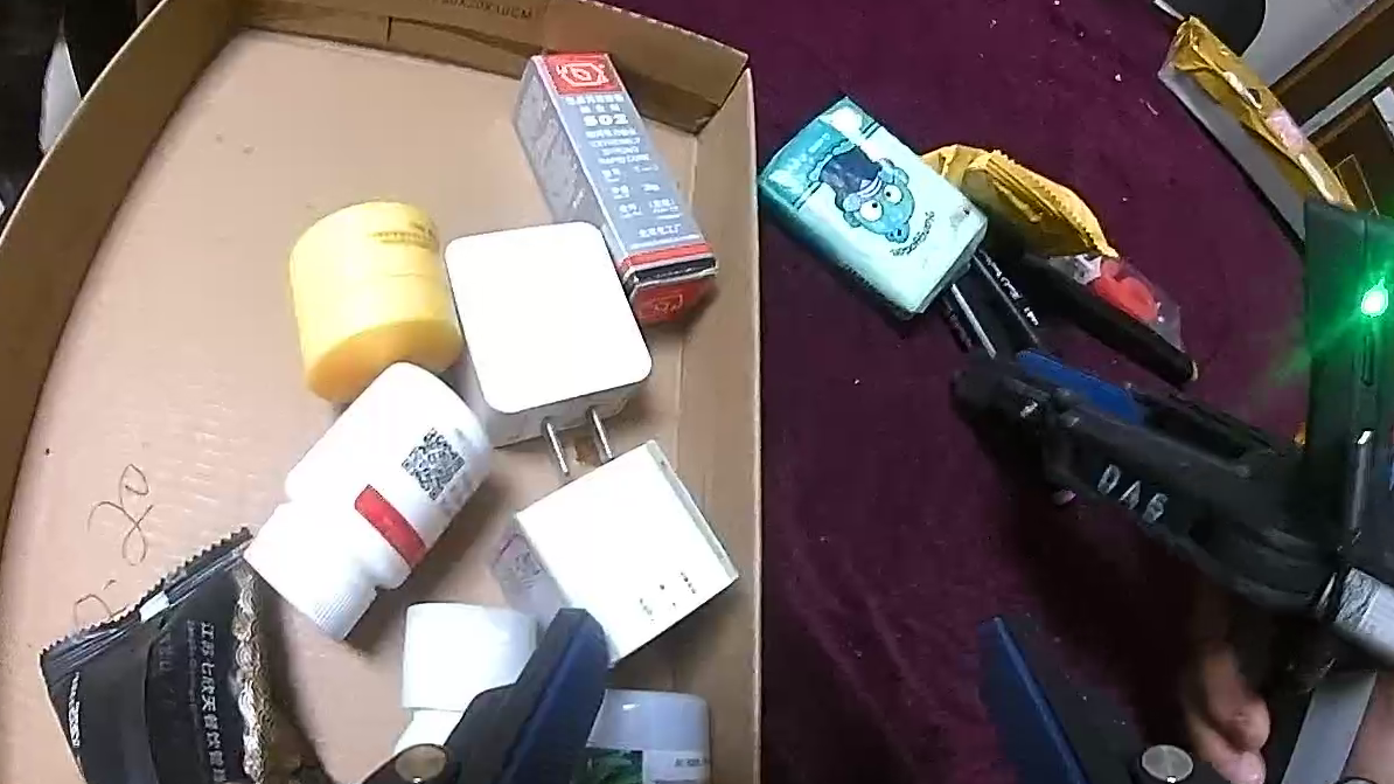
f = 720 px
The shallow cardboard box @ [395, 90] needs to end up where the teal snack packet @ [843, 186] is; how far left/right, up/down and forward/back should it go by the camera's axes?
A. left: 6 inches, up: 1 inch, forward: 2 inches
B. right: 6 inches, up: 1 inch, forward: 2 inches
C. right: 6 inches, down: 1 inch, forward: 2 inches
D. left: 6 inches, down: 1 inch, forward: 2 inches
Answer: C
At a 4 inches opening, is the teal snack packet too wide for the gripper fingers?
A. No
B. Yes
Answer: A
